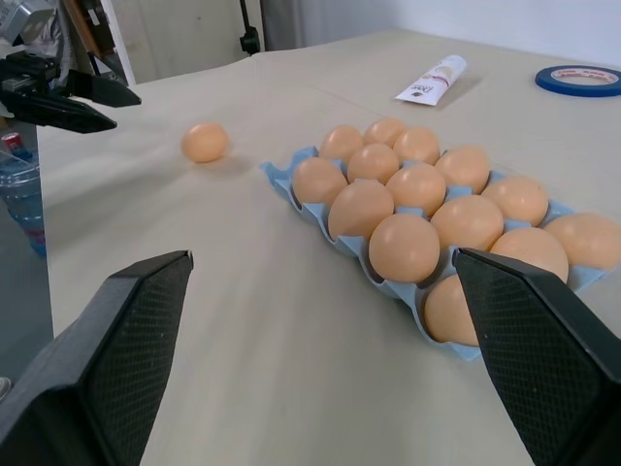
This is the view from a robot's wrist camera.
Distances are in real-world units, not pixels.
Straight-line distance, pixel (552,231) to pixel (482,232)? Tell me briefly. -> ~44mm
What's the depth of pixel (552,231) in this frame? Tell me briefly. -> About 231mm from the camera.
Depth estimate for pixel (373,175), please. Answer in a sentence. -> Its depth is about 298mm.
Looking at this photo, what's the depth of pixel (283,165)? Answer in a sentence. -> It's roughly 402mm from the lens.
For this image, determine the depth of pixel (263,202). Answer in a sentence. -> Pixel (263,202) sits about 345mm away.
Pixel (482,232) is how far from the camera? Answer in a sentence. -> It's roughly 231mm from the lens.
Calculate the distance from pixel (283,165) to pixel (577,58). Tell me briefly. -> Straight line: 593mm.
